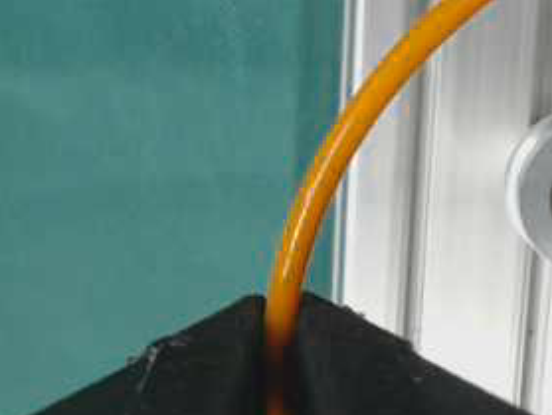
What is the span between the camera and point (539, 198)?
0.866 feet

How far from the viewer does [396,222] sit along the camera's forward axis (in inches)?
11.96

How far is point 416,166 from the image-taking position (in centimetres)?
30.2

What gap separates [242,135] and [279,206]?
0.069 feet

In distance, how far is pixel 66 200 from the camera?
325 millimetres

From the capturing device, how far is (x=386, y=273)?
30.6cm

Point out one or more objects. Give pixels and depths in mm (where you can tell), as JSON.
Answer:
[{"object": "rubber band", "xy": [311, 222]}, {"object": "rail", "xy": [442, 76], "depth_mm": 295}]

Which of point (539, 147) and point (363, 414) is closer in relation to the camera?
point (363, 414)

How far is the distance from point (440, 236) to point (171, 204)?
0.070m

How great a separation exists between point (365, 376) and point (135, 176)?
21.7cm

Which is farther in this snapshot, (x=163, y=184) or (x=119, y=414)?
(x=163, y=184)

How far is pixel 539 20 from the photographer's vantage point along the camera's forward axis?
0.294m

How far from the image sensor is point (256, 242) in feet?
1.086

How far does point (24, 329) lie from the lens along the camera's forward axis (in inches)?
13.14

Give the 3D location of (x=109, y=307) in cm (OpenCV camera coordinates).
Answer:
(-4.3, 2.6, 33.4)

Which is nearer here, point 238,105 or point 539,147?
point 539,147

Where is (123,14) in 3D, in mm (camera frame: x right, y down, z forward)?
(-37, -47, 313)

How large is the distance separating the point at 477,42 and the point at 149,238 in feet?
0.319
